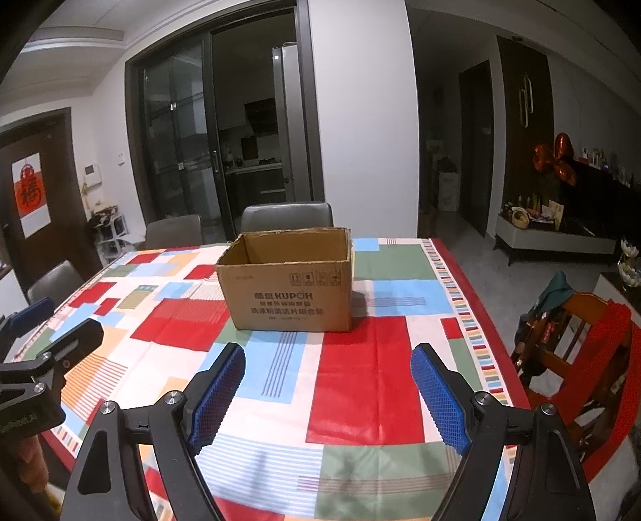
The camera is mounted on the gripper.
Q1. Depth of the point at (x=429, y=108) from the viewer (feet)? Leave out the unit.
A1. 9.8

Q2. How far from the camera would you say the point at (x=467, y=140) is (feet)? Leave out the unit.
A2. 8.9

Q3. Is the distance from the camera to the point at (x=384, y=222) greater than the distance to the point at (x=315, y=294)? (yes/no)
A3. yes

